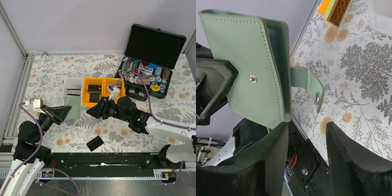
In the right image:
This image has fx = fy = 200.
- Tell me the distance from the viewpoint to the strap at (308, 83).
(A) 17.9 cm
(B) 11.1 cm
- (A) 17.9 cm
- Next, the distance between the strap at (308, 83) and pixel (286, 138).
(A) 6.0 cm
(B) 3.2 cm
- (A) 6.0 cm
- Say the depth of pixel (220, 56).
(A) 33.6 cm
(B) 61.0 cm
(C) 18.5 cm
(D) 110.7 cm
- (C) 18.5 cm
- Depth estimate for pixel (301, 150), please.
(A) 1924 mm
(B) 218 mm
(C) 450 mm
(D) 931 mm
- (C) 450 mm
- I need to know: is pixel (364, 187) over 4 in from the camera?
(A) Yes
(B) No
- (B) No
